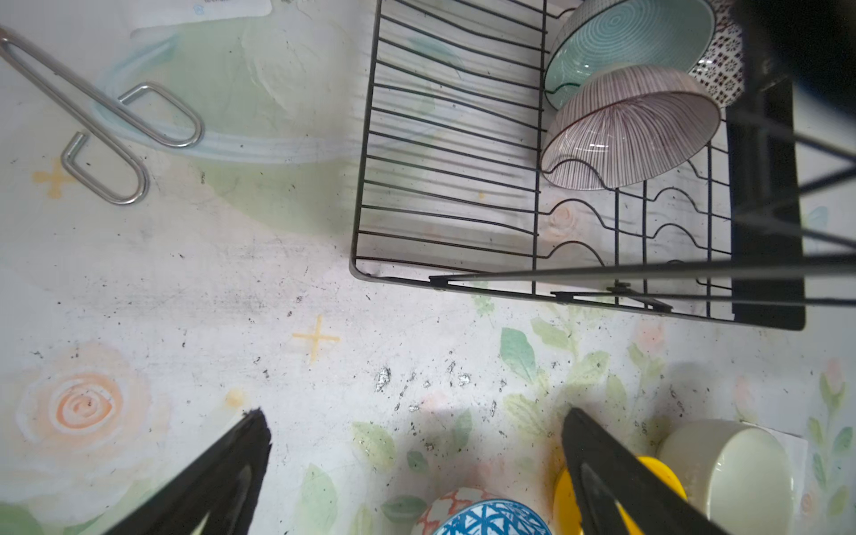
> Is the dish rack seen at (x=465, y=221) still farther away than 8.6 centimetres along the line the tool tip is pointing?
yep
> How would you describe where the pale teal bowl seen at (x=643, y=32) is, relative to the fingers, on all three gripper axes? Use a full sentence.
Relative to the gripper's fingertips, the pale teal bowl seen at (x=643, y=32) is positioned 18.6 centimetres right, 13.1 centimetres up and 22.9 centimetres forward.
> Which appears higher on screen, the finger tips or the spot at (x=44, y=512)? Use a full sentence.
The finger tips are higher in the picture.
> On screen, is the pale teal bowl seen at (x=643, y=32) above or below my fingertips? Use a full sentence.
The pale teal bowl seen at (x=643, y=32) appears above the fingertips in the frame.
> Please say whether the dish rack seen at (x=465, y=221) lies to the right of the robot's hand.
yep
